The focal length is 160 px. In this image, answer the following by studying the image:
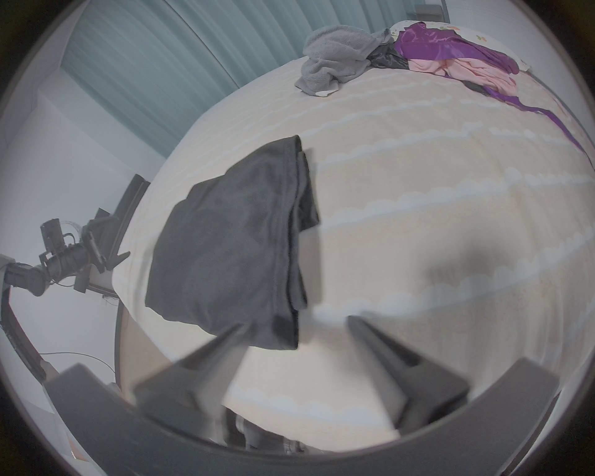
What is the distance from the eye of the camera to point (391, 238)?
110mm

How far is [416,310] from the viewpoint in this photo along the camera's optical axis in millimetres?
83

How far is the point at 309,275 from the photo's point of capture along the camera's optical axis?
0.416 feet

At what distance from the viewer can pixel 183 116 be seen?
1271 mm

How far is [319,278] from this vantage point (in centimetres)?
12.2

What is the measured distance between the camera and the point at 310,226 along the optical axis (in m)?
0.144

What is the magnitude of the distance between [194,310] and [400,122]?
0.318m

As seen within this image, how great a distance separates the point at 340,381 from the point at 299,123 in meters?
0.320

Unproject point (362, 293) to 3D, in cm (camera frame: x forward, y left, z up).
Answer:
(10.4, -4.5, -3.8)

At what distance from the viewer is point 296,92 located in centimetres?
30.8

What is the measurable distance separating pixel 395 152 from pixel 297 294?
162mm

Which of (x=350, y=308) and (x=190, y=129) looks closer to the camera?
(x=350, y=308)

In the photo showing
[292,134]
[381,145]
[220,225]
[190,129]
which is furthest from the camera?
[190,129]

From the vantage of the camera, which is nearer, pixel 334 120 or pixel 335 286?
pixel 335 286

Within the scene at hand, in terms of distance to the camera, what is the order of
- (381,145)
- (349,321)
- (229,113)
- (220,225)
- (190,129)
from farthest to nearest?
(190,129) > (229,113) > (220,225) > (381,145) > (349,321)

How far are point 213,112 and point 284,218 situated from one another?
42.87 inches

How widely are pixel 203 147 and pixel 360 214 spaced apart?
1.767 feet

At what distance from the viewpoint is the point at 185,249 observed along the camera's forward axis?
0.646 feet

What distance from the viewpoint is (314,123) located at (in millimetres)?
213

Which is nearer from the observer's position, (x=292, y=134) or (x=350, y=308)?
(x=350, y=308)

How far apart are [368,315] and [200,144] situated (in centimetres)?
66.8

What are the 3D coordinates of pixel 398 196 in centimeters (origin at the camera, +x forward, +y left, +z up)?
(11.9, -8.4, 3.6)

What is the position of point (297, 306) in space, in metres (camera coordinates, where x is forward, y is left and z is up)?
(0.113, 0.000, -0.049)
